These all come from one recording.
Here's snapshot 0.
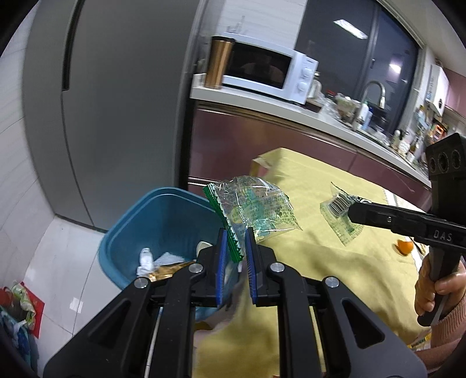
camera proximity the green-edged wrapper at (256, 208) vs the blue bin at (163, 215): the green-edged wrapper
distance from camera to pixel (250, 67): 659 millimeters
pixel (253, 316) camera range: 138 millimeters
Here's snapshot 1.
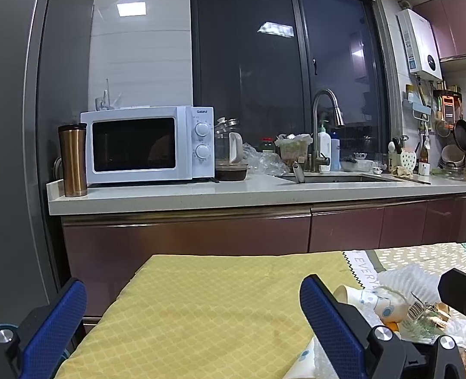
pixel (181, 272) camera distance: 440 millimeters
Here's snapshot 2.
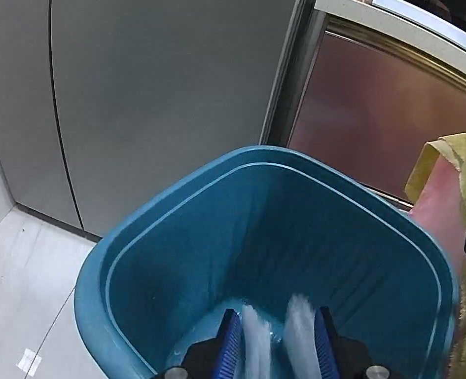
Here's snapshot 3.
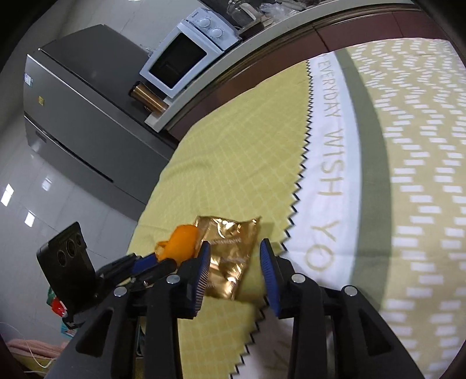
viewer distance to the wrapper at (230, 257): 135 millimeters
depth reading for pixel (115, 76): 583 millimeters
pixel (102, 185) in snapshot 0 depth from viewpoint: 636 millimeters
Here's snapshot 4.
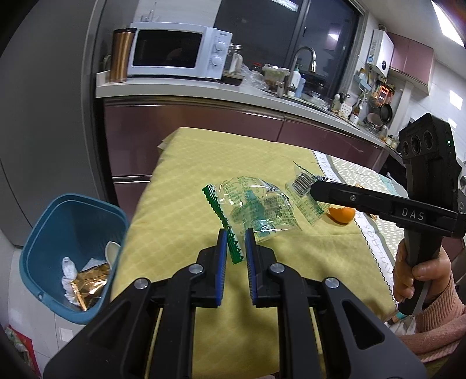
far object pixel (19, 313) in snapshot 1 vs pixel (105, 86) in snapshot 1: pixel (105, 86) in snapshot 1
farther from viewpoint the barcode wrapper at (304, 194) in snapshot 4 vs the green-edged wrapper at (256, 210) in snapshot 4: the barcode wrapper
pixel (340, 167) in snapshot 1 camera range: 1452 millimeters
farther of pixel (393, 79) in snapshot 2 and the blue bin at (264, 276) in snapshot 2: pixel (393, 79) in snapshot 2
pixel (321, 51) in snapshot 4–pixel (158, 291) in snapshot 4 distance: 1953 millimeters
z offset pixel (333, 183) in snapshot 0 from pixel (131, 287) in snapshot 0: 318 millimeters
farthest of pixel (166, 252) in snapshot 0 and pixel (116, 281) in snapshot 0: pixel (166, 252) in snapshot 0
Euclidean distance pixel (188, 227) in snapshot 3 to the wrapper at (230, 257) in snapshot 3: 61 millimeters
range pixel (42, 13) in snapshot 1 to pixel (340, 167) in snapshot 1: 1532 millimeters
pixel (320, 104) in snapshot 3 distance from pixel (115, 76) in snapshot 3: 964 millimeters
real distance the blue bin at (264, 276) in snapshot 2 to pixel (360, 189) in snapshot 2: 144 millimeters
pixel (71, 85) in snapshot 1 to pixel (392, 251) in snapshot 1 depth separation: 323 millimeters
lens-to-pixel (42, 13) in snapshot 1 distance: 472 millimeters
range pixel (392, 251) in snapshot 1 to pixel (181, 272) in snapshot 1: 434 millimeters
